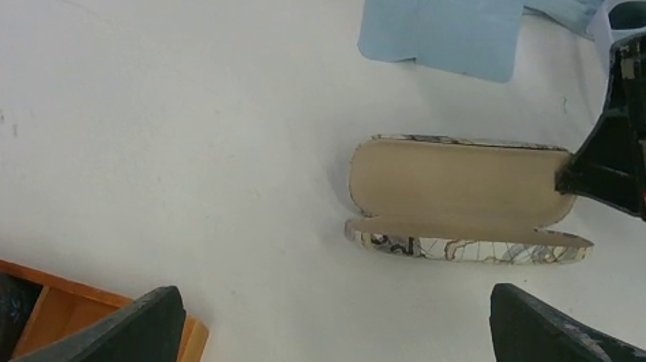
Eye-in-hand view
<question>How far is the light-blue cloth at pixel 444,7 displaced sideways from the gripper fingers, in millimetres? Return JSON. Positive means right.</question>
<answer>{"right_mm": 93}</answer>
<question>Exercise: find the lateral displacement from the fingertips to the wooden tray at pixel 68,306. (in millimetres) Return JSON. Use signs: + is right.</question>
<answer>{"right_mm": -168}</answer>
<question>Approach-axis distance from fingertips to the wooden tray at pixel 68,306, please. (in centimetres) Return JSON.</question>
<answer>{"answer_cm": 9.4}</answer>
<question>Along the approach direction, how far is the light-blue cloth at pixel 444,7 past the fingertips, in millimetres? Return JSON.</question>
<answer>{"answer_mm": 353}</answer>
